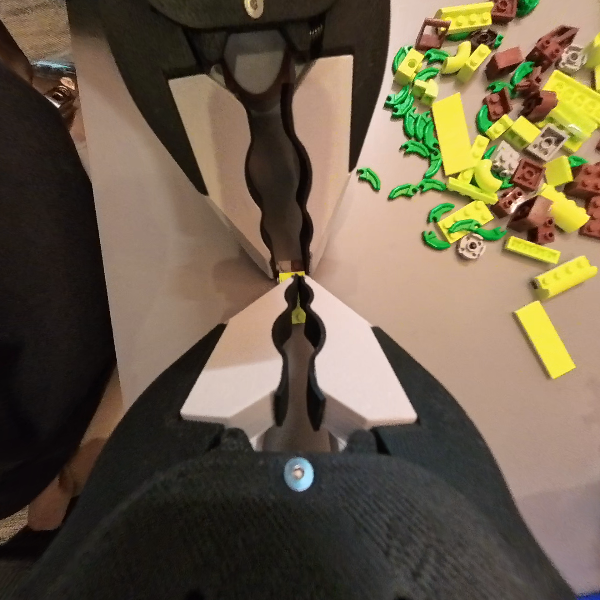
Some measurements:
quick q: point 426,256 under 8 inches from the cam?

Yes.

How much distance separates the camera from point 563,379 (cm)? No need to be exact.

About 16 centimetres.

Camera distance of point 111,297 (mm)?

About 168 millimetres.

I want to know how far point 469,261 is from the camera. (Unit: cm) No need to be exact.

About 17 centimetres.

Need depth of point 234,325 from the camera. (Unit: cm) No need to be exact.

About 9 centimetres.

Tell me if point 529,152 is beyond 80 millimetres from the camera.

Yes.

